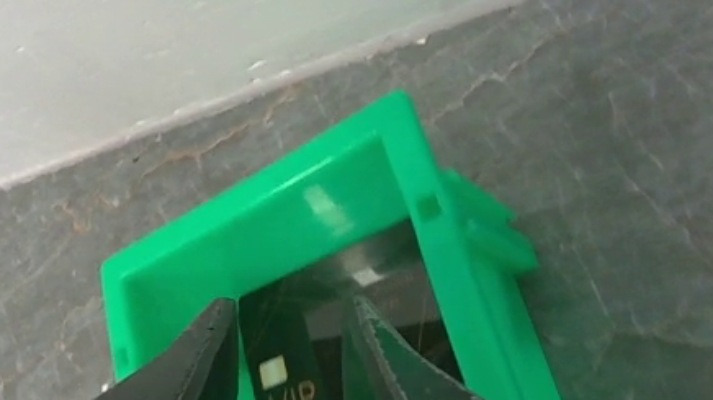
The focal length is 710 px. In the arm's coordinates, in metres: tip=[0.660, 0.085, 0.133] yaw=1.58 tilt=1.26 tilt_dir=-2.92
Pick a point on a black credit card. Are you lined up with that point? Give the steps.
Black credit card: pixel (293, 384)
Where the gripper would land if lowered vertically: (473, 368)
Error right in the image ≈ -0.056 m
Error up in the image ≈ -0.004 m
Image right, in the arm's axes = (cos(yaw), sin(yaw)) = (cos(1.58), sin(1.58)) = (-0.009, 1.000)
Image up, in the arm's axes = (-sin(yaw), cos(yaw)) = (-1.000, -0.009)
Move = error right × image right + error up × image up = -0.056 × (-0.009, 1.000) + (-0.004) × (-1.000, -0.009) = (0.005, -0.056) m
Target = tip + move = (0.660, 0.085) + (0.005, -0.056) = (0.665, 0.029) m
Length of the move = √(0.005² + (-0.056)²) = 0.056 m
Lined up (within 0.02 m)? 0.056 ≥ 0.02, so no
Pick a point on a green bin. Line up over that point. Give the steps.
Green bin: pixel (162, 270)
Where the gripper would land if lowered vertically: (473, 368)
Error right in the image ≈ -0.077 m
Error up in the image ≈ 0.030 m
Image right, in the arm's axes = (cos(yaw), sin(yaw)) = (cos(1.58), sin(1.58)) = (-0.009, 1.000)
Image up, in the arm's axes = (-sin(yaw), cos(yaw)) = (-1.000, -0.009)
Move = error right × image right + error up × image up = -0.077 × (-0.009, 1.000) + 0.030 × (-1.000, -0.009) = (-0.029, -0.077) m
Target = tip + move = (0.660, 0.085) + (-0.029, -0.077) = (0.631, 0.008) m
Length of the move = √((-0.029)² + (-0.077)²) = 0.082 m
Lined up already (within 0.02 m)? 0.082 ≥ 0.02, so no
